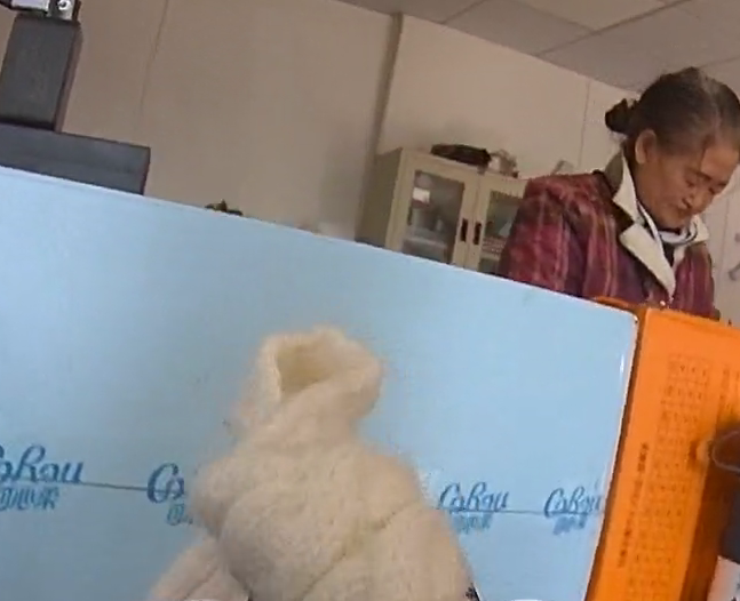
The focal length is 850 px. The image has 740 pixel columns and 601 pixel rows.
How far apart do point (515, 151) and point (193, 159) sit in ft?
5.83

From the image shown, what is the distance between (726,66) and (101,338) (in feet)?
14.72

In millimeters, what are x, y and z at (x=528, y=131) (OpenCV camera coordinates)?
(898, -965, 4742)

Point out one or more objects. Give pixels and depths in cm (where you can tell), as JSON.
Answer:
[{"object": "pale blue boxes", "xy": [162, 377], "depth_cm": 41.6}, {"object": "cream knitted sweater", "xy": [339, 559]}]

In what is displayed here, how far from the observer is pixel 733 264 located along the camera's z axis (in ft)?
17.30

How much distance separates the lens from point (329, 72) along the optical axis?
4.42 m

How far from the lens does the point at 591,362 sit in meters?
0.57

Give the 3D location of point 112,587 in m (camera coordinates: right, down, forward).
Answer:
(-0.131, 0.144, 0.403)

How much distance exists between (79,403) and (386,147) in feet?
13.77

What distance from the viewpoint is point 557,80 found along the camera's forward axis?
4803mm

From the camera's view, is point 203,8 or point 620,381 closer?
point 620,381

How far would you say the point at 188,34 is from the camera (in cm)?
416.8

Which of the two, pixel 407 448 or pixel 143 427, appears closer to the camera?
pixel 143 427

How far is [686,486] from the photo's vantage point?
613 millimetres

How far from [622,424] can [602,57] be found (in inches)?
171.76

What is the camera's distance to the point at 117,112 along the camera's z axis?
4.04 m

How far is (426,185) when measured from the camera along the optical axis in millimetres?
4258

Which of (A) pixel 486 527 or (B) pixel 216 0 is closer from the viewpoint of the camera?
(A) pixel 486 527
